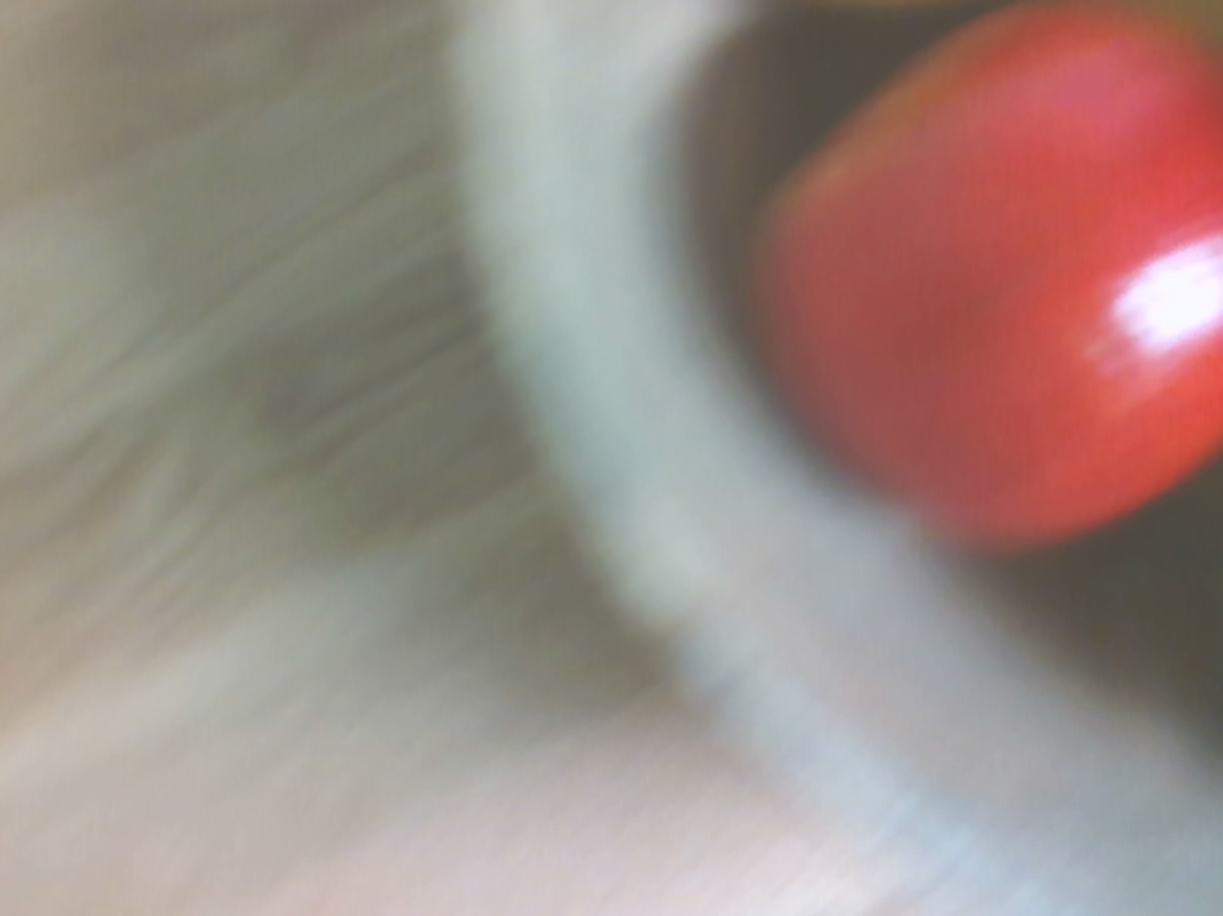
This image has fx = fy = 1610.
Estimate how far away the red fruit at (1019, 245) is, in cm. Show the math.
True size ≈ 7.3 cm
Endpoints: (887, 90), (1205, 461)
Size in pixels = sqrt((1205 - 887)^2 + (461 - 90)^2) = 489 px
Depth = focal length * true size / size in pixels = 1610 * 7.3 / 489 = 24.0 cm
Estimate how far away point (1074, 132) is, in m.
0.235
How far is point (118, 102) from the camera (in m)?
0.382
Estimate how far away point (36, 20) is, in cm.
38.7
